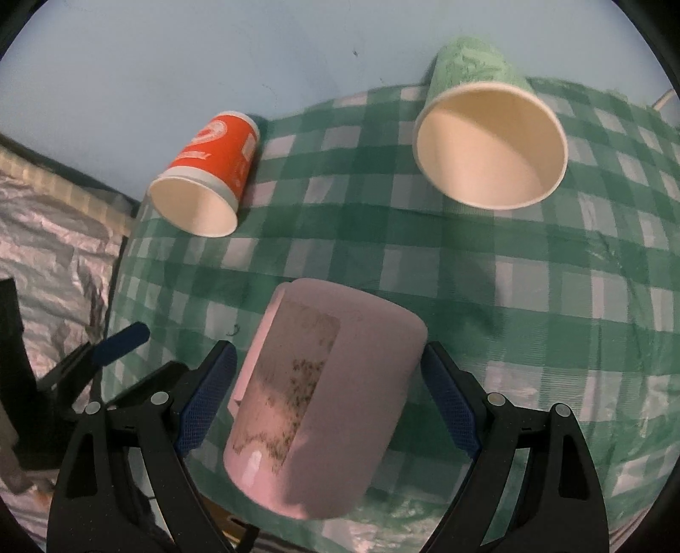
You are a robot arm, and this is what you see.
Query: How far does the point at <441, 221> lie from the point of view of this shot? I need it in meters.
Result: 0.152 m
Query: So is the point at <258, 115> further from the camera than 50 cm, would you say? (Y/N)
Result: N
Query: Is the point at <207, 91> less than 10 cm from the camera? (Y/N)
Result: N
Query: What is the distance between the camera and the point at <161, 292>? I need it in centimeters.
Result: 25.4 cm
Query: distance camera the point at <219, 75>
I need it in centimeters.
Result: 19.8 cm
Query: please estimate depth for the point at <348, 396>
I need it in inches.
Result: 3.2 in
